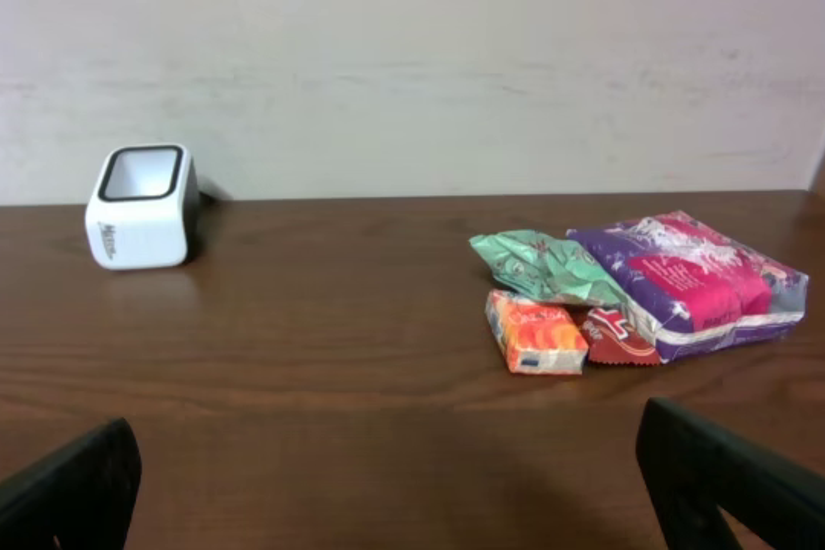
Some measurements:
Which way should the wrist shift in the image, right or left, to go from hovering above the larger purple packet located at (714,298) to hovering above the small orange packet located at (541,342)?
Answer: left
Which way should I push the small orange packet located at (541,342) to get it farther from the larger purple packet located at (714,298): left or right, from the camera's view?
Answer: left
